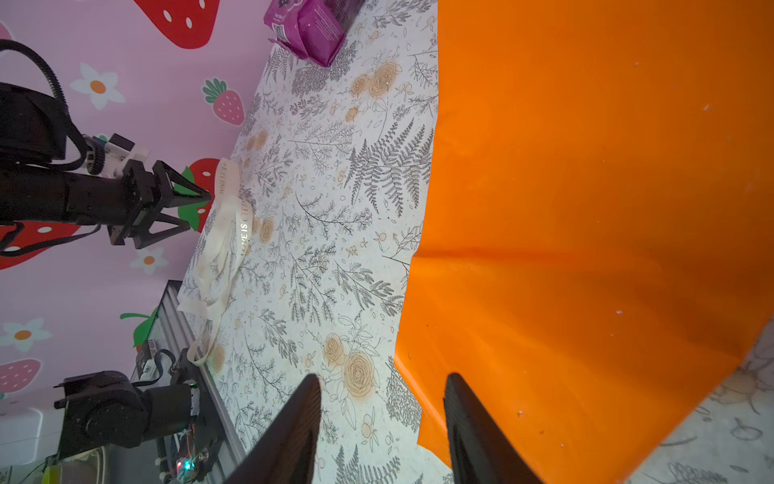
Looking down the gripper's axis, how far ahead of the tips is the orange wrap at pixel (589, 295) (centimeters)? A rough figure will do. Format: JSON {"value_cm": 6}
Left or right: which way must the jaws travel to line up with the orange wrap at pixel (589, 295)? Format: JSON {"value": "right"}
